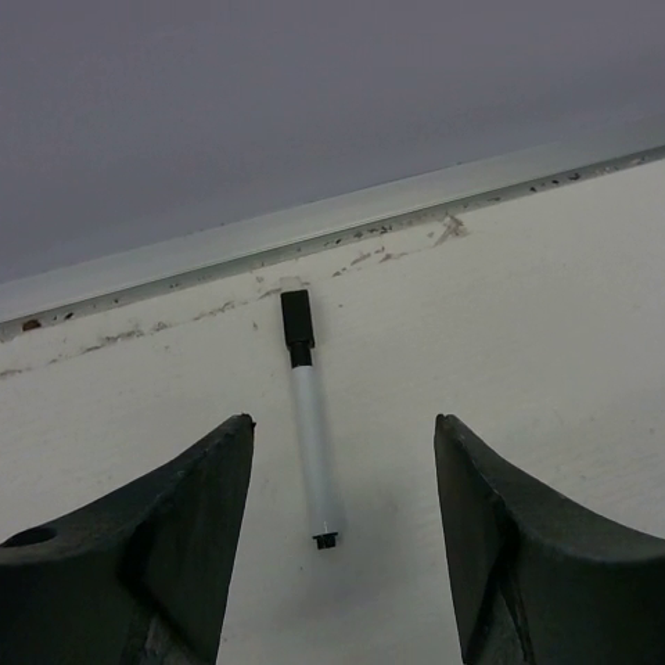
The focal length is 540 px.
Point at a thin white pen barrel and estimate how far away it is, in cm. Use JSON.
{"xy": [324, 513], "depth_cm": 20.4}
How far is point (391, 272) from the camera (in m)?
0.248
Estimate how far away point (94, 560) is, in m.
0.063
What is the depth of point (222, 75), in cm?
19.1
